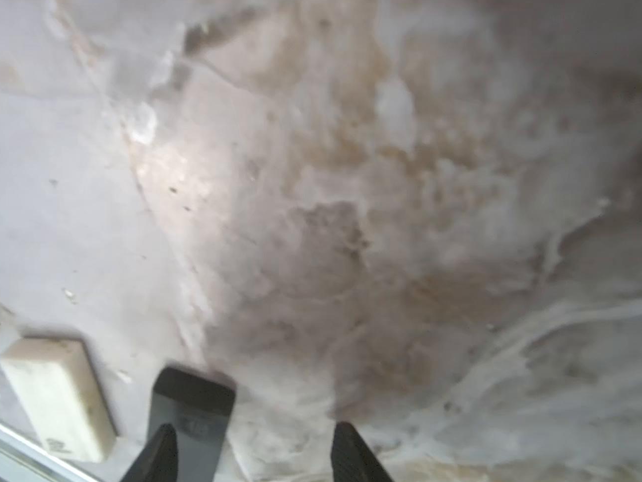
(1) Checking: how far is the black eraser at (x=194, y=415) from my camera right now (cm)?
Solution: approx. 9.3cm
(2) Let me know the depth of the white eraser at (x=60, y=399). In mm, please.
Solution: approx. 91mm
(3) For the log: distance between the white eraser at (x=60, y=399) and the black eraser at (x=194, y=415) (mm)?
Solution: approx. 45mm
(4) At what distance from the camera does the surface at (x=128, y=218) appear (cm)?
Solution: approx. 7.8cm
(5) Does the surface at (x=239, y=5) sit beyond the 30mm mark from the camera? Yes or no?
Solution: yes
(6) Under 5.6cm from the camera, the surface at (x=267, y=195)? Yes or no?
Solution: no
